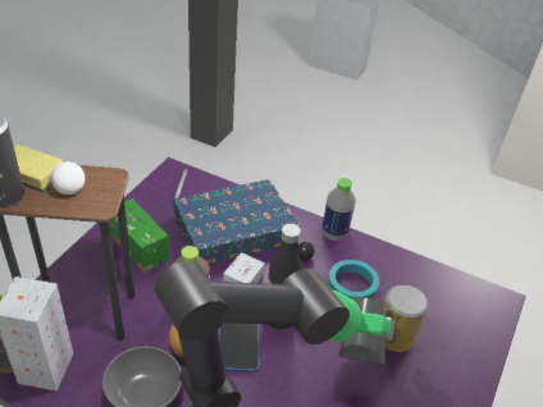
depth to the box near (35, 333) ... 95 cm.
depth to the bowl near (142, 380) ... 108 cm.
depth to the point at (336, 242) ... 138 cm.
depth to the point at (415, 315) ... 110 cm.
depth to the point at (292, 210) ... 145 cm.
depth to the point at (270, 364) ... 113 cm.
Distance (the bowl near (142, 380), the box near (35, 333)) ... 22 cm.
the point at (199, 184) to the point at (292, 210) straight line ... 23 cm.
